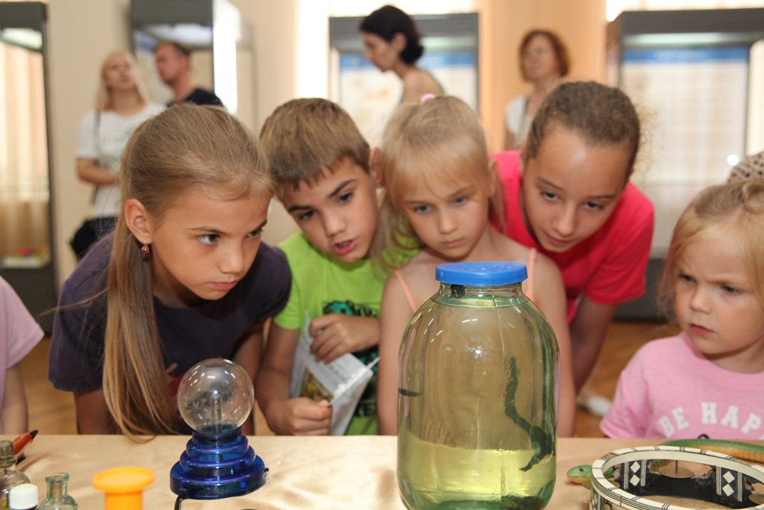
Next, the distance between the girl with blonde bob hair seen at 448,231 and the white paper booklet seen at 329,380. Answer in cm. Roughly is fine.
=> About 28 centimetres, straight-line.
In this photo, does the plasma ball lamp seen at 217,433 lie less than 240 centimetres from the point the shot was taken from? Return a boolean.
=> True
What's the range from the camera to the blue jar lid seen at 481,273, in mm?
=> Estimated at 962 millimetres.
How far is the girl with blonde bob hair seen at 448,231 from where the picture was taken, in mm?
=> 1437 millimetres, roughly.
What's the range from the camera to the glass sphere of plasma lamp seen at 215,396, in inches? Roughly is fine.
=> Maybe 43 inches.
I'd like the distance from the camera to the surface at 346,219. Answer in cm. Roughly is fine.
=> I'd say 153 centimetres.
